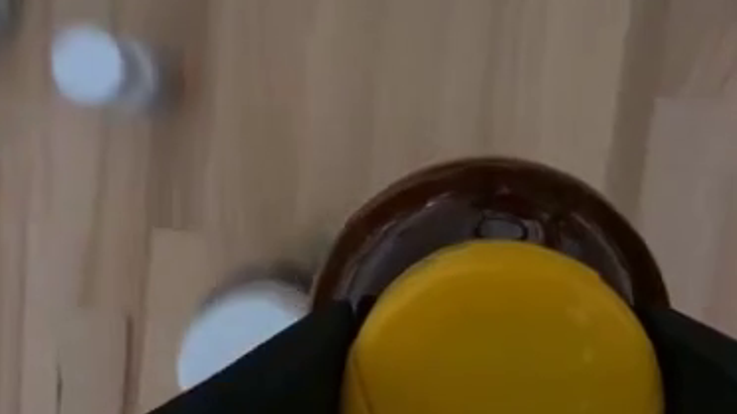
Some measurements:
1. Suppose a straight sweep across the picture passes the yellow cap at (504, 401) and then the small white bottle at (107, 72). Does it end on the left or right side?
Left
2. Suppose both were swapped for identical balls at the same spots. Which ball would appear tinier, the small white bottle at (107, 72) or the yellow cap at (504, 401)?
The small white bottle
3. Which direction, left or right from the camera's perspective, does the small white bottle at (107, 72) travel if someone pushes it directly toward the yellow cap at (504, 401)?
Right
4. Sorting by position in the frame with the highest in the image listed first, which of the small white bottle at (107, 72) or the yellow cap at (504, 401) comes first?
The small white bottle
